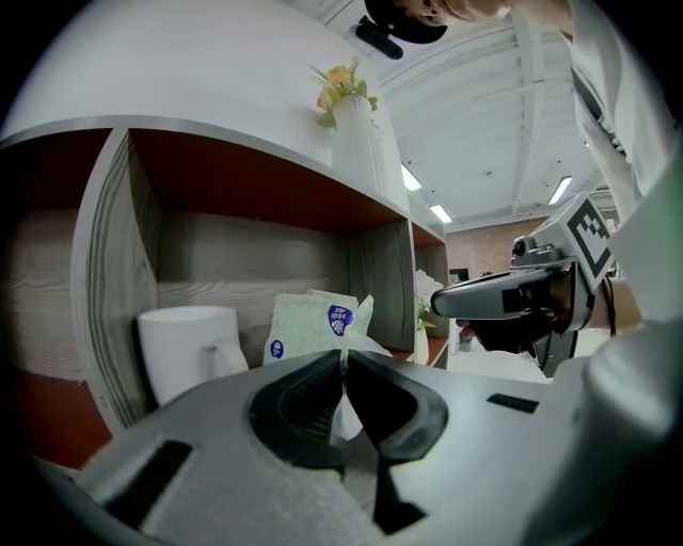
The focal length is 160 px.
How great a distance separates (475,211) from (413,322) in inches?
201.60

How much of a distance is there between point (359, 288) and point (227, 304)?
216 mm

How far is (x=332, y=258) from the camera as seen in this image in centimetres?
29.4

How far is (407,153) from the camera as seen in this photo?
1898 millimetres

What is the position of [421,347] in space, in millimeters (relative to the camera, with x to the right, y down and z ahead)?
(146, 141, 268)

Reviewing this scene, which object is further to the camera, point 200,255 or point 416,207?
point 416,207

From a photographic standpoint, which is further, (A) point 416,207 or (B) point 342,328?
(A) point 416,207

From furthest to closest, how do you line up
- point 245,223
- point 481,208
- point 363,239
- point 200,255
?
1. point 481,208
2. point 363,239
3. point 245,223
4. point 200,255

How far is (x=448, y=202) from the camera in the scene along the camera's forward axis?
10.594 feet

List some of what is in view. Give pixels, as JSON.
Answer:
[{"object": "white mug", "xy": [188, 347]}, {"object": "pack", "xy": [311, 324]}]

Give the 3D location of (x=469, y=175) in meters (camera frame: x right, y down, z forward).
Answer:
(2.237, -1.720, 2.172)

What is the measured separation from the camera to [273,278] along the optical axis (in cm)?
21.7

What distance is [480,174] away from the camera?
2077mm

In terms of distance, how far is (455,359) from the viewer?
5.824ft

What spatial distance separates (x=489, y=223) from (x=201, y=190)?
5.605 metres

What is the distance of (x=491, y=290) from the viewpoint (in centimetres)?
10.4

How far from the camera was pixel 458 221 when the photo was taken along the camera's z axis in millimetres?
4138

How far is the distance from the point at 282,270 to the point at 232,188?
130mm
